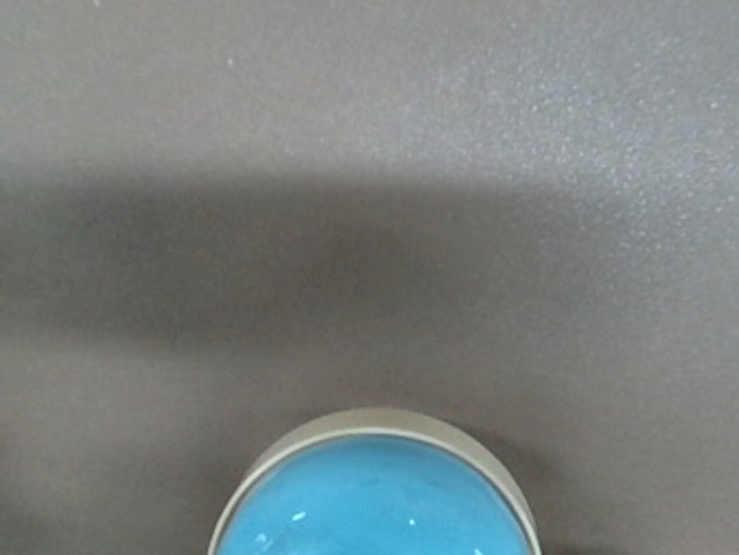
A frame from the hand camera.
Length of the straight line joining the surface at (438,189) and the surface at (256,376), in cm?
5.0 cm or so.
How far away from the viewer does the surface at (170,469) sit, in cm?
Estimated at 16.5 cm.
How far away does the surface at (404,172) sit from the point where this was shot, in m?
About 0.156 m from the camera.
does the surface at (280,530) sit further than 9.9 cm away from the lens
yes
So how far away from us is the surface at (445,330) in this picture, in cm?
The depth is 15.8 cm.
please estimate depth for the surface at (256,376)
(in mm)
About 162 mm.
